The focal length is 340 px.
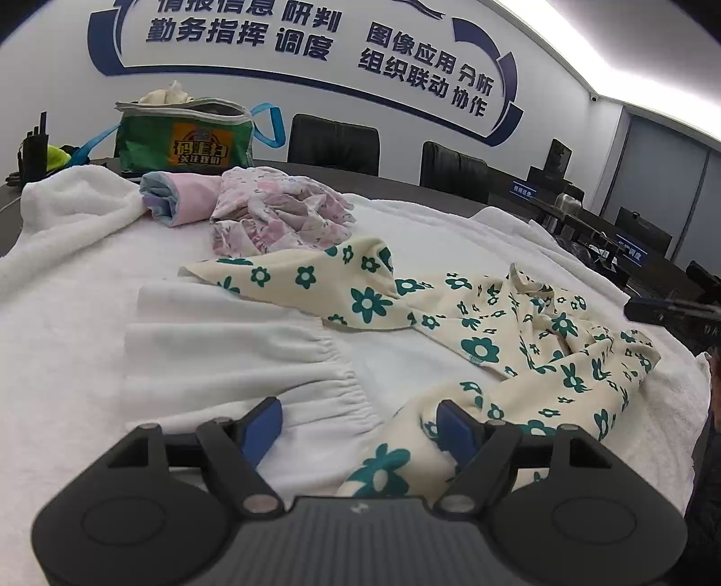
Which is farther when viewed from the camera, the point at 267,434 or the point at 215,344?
the point at 215,344

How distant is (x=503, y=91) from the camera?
2392 millimetres

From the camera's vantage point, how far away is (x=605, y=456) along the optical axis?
0.065 metres

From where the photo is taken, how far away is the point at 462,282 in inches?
13.18

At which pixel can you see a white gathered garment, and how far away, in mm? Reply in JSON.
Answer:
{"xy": [252, 360], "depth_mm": 176}

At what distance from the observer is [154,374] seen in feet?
0.474

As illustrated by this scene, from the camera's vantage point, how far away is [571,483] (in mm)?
57

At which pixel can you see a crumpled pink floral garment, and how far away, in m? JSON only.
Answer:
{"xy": [280, 212], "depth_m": 0.306}

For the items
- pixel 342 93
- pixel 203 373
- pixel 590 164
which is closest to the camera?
pixel 203 373

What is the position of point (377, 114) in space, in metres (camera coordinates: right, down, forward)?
(0.137, -1.681, 2.276)

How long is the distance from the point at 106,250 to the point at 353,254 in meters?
0.240

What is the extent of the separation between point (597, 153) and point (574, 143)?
46.3 cm

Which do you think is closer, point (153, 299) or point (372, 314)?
point (153, 299)

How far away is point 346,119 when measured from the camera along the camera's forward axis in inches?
87.44

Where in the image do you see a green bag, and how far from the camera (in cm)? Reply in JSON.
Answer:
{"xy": [180, 135], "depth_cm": 47.2}

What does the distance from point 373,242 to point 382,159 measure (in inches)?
103.16

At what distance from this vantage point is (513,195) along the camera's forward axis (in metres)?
2.527

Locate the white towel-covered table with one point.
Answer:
(67, 316)

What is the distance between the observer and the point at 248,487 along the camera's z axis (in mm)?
63

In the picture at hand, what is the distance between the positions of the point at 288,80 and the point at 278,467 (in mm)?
2577

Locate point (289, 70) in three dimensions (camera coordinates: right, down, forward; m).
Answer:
(-0.506, -1.838, 1.847)
